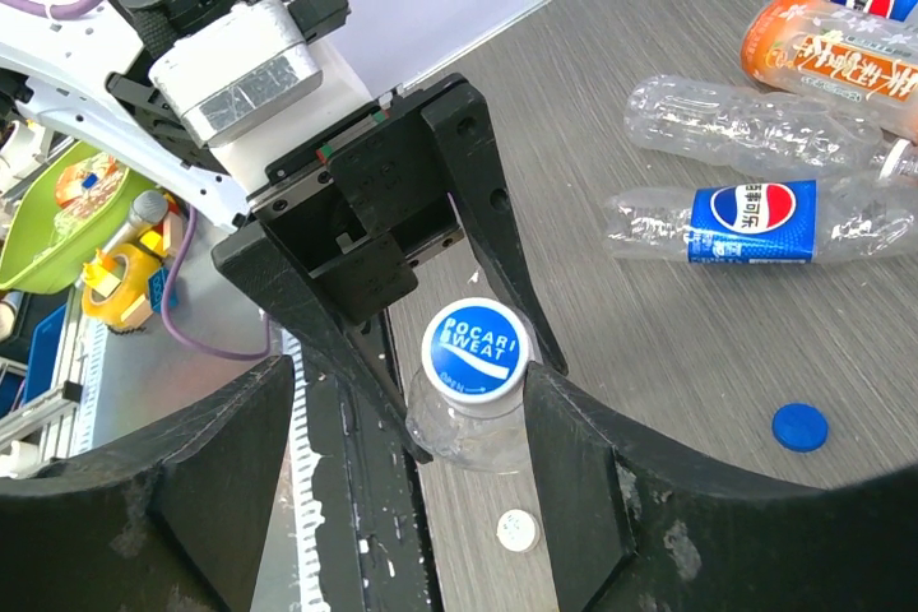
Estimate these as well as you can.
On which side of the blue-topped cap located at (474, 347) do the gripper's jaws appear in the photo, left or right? left
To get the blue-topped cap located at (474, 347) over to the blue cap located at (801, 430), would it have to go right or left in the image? right
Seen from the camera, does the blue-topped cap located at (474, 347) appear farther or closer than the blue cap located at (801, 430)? closer
